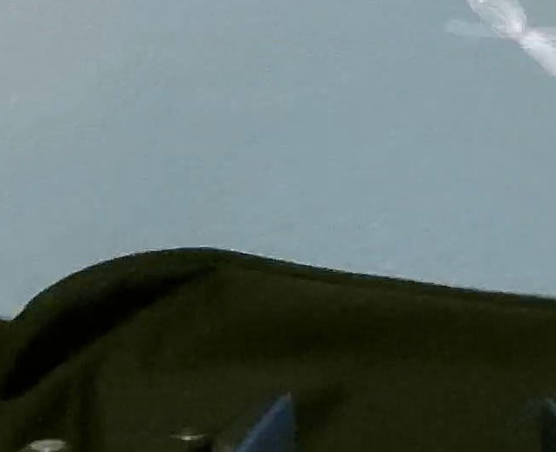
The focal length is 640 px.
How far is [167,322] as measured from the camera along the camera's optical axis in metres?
0.186

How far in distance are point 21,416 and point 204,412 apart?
0.172 ft

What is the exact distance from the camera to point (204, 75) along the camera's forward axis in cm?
32.1

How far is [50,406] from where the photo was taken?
16.6 centimetres

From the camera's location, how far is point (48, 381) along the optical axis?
0.172 m

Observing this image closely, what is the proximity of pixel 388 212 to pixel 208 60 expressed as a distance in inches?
5.56

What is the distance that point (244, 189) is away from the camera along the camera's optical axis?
261mm

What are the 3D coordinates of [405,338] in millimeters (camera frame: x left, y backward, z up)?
(-36, -182, -33)

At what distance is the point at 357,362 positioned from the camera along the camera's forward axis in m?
0.179

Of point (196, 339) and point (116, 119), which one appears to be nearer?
point (196, 339)

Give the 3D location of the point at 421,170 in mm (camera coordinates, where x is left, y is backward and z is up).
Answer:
(-60, -267, 24)

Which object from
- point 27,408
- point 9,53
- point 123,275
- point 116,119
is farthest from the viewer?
point 9,53

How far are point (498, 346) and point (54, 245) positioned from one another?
0.549ft

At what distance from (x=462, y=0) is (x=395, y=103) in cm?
13.8

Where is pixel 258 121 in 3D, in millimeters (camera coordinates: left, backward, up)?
(10, -293, 48)

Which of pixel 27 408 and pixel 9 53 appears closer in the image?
pixel 27 408

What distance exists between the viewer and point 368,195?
25.7cm

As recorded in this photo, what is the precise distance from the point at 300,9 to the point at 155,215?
186mm

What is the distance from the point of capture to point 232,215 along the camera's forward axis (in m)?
0.250

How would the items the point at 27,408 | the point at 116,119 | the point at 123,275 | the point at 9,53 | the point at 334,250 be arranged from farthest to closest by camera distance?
the point at 9,53
the point at 116,119
the point at 334,250
the point at 123,275
the point at 27,408

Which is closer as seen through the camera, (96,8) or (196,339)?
(196,339)

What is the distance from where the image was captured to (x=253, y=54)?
1.103 ft

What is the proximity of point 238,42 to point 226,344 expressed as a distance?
21.1 centimetres
